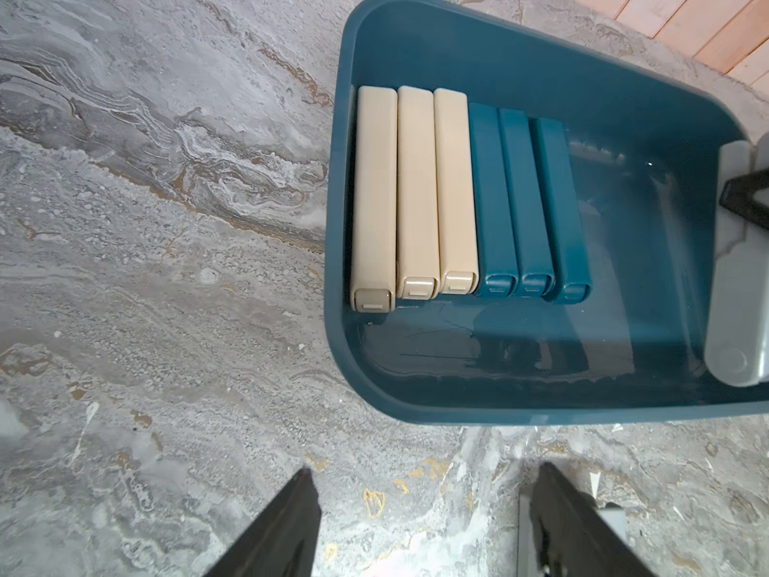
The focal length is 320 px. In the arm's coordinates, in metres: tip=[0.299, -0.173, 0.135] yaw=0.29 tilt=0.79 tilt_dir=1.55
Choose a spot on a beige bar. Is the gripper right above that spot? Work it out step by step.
Beige bar: pixel (375, 147)
Going straight down, the gripper lands at: (371, 431)
Error right in the picture ≈ -0.010 m
Error up in the picture ≈ 0.164 m
Picture right, in the arm's axes = (cos(yaw), sin(yaw)) = (cos(0.29), sin(0.29)) = (0.958, 0.286)
Picture up, in the arm's axes = (-sin(yaw), cos(yaw)) = (-0.286, 0.958)
Move = error right * picture right + error up * picture up = -0.010 * (0.958, 0.286) + 0.164 * (-0.286, 0.958) = (-0.056, 0.154) m
Target = tip + move = (0.299, -0.173) + (-0.056, 0.154) = (0.243, -0.019) m
Distance to move = sqrt((-0.056)^2 + 0.154^2) = 0.164 m
Lined up (within 0.02 m)? 0.164 >= 0.02, so no
